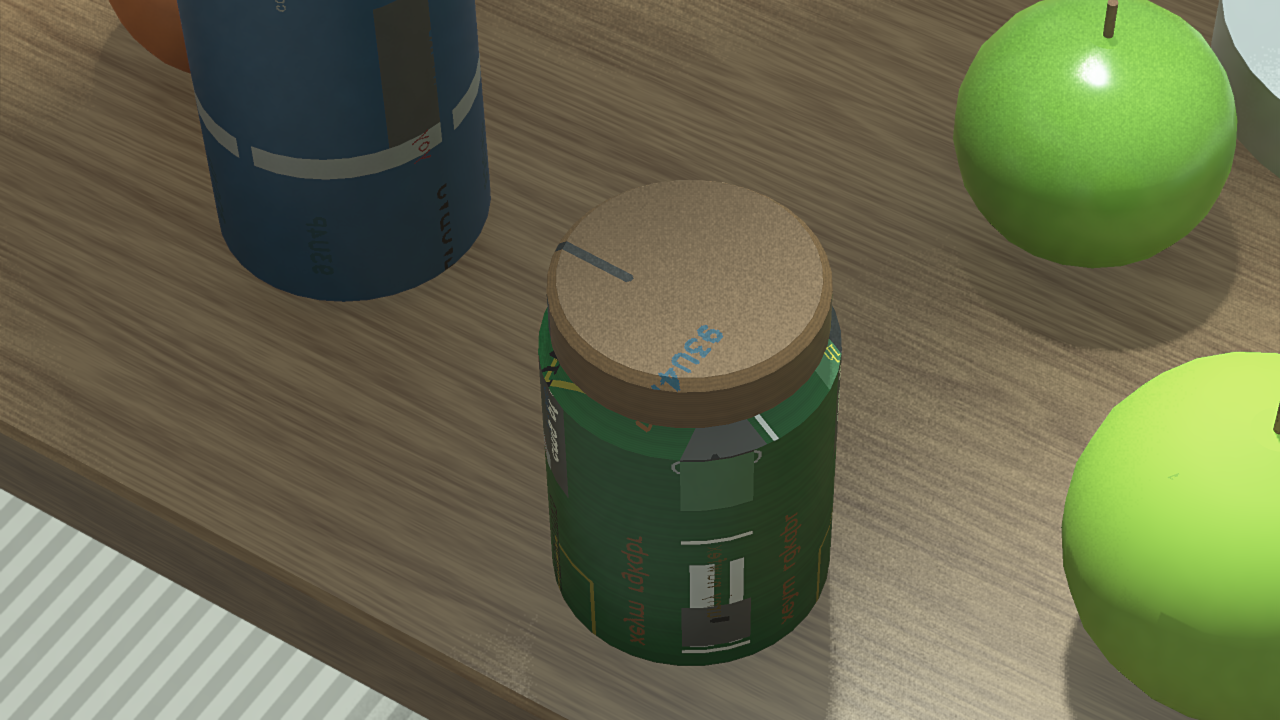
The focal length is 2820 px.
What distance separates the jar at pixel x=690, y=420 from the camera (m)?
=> 0.552 m
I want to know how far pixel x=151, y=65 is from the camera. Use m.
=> 0.747 m
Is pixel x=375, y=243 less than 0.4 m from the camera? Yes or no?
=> no
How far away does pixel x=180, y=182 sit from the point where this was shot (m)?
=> 0.719 m
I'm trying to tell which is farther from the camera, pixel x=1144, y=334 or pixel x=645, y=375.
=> pixel x=1144, y=334
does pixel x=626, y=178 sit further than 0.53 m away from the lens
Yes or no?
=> yes
